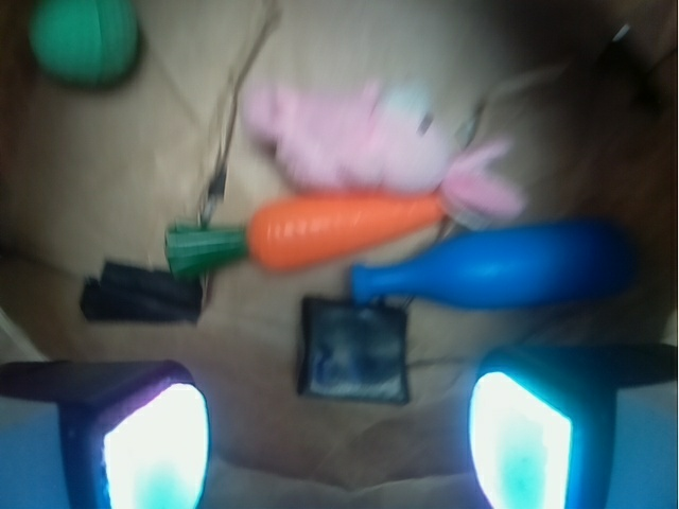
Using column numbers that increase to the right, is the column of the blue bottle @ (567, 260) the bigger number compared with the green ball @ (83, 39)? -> yes
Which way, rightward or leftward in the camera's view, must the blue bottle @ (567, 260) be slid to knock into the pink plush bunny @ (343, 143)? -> leftward
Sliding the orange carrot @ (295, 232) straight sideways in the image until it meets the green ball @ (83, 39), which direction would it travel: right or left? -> left
